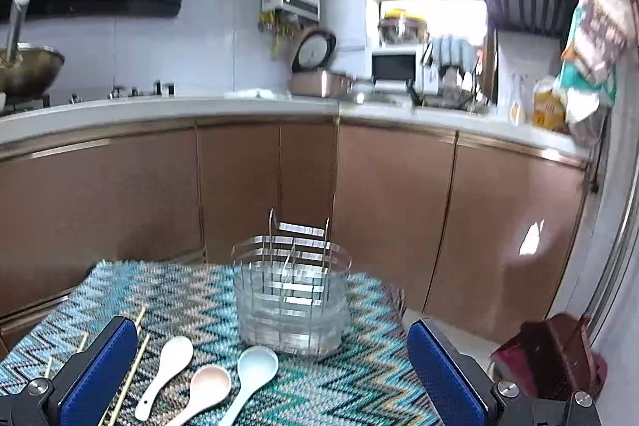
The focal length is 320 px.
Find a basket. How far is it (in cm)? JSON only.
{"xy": [289, 273], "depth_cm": 39.6}
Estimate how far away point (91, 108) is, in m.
0.516
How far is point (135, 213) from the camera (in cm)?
66.4
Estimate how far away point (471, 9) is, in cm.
107.1
